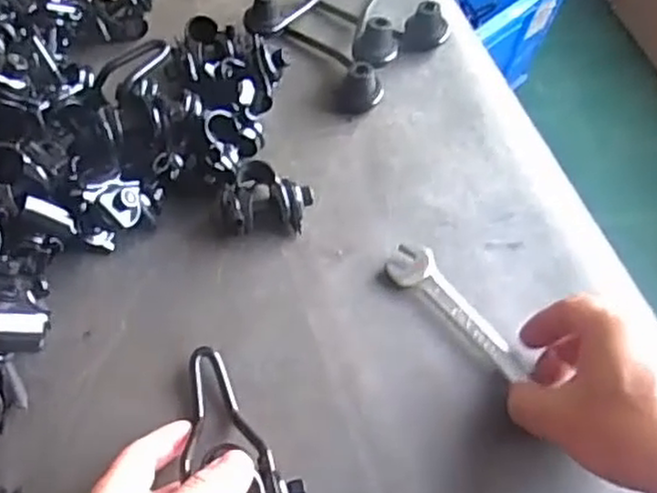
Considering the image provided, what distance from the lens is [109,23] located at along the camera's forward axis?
57.4 cm

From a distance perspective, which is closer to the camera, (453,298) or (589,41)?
(453,298)

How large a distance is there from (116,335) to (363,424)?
6.42 inches

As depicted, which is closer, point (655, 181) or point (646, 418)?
point (646, 418)

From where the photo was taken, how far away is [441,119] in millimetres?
571

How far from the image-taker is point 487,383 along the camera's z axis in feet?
1.47

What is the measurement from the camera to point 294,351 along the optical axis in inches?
17.75

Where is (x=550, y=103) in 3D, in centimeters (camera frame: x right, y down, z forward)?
(46.9, -30.9, 170.5)

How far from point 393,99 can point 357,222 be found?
127 mm

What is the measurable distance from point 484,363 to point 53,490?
0.872 ft

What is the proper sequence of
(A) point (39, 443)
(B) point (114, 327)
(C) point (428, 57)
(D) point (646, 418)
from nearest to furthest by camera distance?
(D) point (646, 418), (A) point (39, 443), (B) point (114, 327), (C) point (428, 57)

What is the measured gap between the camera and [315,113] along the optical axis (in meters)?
0.58

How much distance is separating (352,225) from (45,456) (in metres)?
0.25

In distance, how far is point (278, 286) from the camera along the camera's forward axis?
47.8cm

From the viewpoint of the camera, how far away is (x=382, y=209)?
0.52 metres

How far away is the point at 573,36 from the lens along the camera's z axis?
6.017ft

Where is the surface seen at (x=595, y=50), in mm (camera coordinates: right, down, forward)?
(591, -444, 1806)

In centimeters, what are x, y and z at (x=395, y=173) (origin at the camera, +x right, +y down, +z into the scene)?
(4.4, -5.2, 53.7)

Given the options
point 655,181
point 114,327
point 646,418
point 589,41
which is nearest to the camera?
point 646,418

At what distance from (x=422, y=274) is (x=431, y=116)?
5.80 inches

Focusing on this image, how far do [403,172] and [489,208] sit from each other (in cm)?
6.4

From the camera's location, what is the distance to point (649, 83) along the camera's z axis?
1.76 metres

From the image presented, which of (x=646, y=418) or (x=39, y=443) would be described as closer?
(x=646, y=418)
